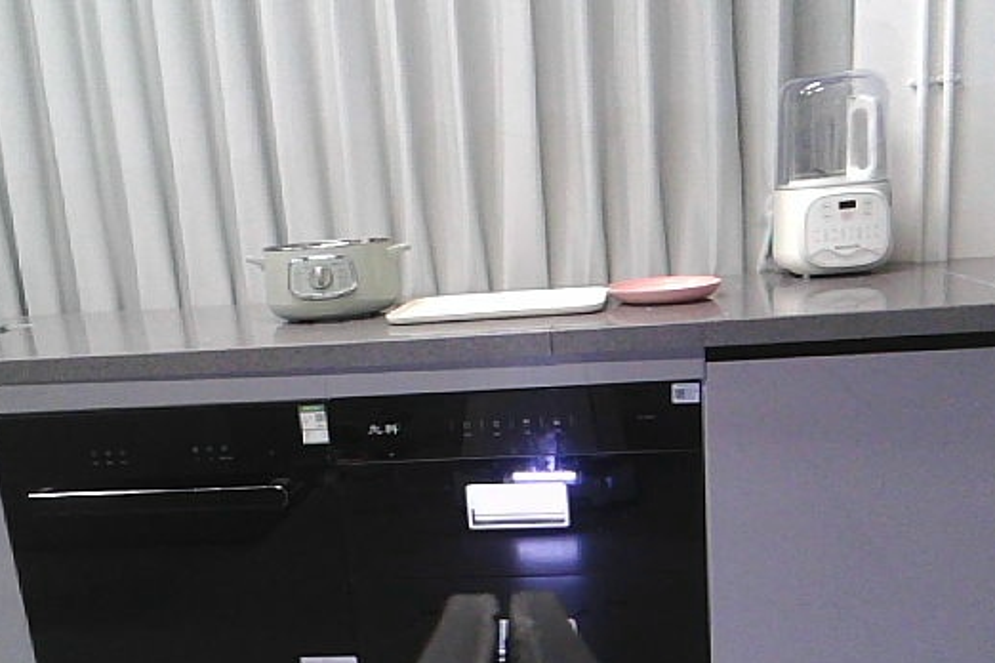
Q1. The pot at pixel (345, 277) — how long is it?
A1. 0.24 meters

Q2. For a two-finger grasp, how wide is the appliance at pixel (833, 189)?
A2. 0.21 meters

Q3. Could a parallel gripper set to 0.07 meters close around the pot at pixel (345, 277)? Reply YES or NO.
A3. NO

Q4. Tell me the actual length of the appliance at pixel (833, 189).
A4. 0.36 meters

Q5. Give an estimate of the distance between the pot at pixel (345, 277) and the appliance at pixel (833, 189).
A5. 0.90 meters

